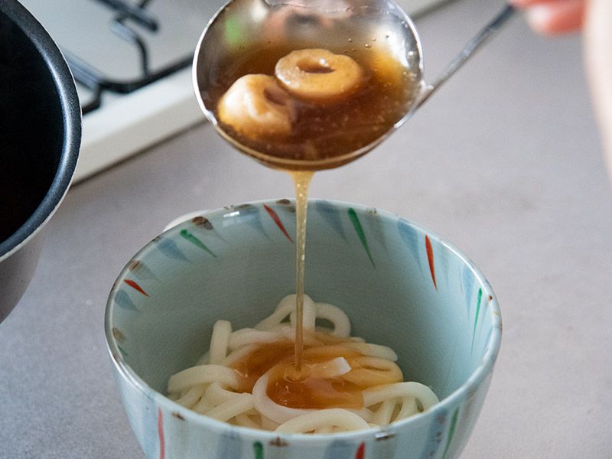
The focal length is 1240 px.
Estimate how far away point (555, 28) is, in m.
0.47
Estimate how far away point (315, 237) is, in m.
0.50
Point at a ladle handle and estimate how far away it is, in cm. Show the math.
Position in the image: (469, 50)
Edges: (415, 109), (512, 6)
Apparent size = sqrt((512 - 415)**2 + (109 - 6)**2) = 141 px
Actual size ~ 5.3 cm
Distance = focal length * actual size / apparent size = 1240 * 5.3 / 141 = 46.6 cm
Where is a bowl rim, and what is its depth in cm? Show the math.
Position in the image: (309, 440)
Edges: (113, 363), (499, 336)
Apparent size = sqrt((499 - 113)**2 + (363 - 336)**2) = 387 px
Actual size ~ 12.7 cm
Distance = focal length * actual size / apparent size = 1240 * 12.7 / 387 = 40.7 cm
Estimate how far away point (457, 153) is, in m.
0.68
